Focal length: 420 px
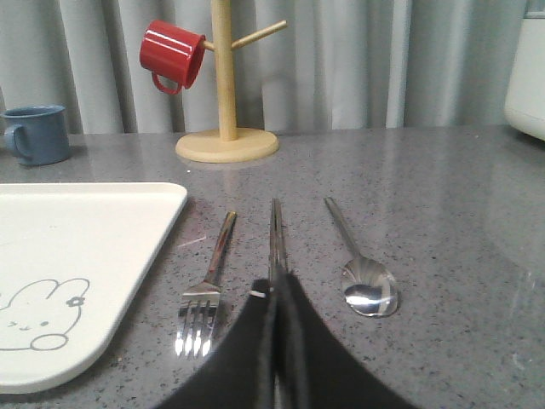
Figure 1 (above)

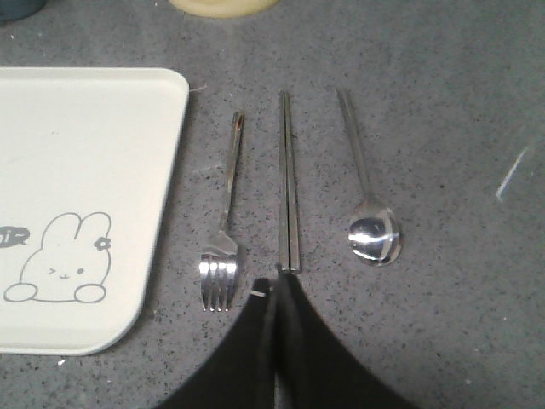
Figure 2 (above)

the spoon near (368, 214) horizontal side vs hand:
right
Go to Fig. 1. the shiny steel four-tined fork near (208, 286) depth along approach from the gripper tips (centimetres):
13.4
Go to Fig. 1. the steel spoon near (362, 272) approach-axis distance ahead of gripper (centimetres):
15.6
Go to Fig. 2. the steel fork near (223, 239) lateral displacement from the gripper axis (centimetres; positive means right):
-3.8
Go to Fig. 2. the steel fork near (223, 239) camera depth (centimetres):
30.0
